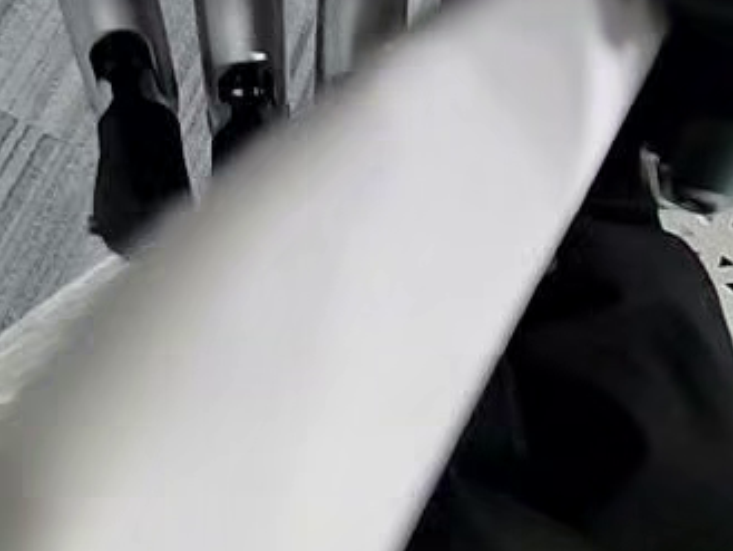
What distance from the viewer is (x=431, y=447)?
0.214ft

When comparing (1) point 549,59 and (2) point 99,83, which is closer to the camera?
(1) point 549,59

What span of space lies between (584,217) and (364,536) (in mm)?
83

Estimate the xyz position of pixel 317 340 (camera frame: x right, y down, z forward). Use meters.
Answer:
(-0.004, 0.005, 0.055)

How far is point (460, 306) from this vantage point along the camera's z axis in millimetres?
64

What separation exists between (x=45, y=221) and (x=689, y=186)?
0.593 m

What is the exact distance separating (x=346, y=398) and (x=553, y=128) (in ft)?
0.106

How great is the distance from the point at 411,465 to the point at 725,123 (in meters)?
0.050

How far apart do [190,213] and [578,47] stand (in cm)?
4.0

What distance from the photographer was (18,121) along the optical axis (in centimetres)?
58.6

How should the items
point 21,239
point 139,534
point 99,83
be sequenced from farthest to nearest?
point 21,239
point 99,83
point 139,534

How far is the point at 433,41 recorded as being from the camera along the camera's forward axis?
0.194ft

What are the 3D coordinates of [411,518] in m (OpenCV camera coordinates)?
(0.004, 0.023, 0.068)

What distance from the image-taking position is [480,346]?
2.66 inches

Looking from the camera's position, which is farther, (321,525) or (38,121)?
(38,121)

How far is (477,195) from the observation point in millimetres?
62

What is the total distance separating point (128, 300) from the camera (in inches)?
2.07

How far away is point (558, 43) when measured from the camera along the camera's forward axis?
65 millimetres

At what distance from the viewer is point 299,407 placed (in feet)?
0.179

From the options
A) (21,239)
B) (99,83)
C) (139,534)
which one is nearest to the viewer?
(139,534)

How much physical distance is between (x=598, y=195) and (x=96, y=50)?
8.7 centimetres

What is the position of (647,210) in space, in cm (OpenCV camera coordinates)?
(4.9, -1.2, 12.5)
